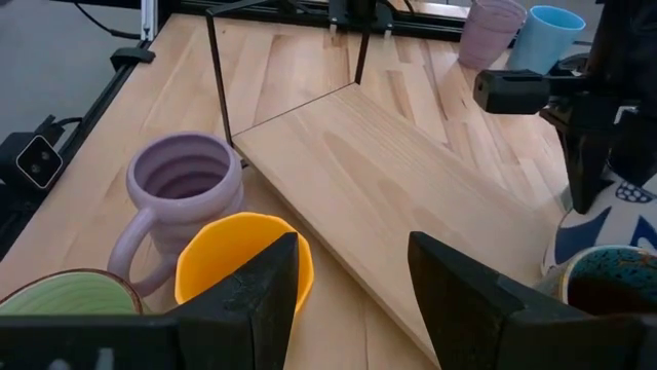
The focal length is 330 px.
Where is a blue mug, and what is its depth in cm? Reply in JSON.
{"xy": [550, 30], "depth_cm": 55.9}
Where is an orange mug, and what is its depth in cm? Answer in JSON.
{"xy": [229, 242], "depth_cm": 25.4}
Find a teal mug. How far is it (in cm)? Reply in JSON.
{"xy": [603, 282], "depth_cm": 19.9}
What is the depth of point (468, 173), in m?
0.374
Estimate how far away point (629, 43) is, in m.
0.193
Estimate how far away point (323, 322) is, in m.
0.295
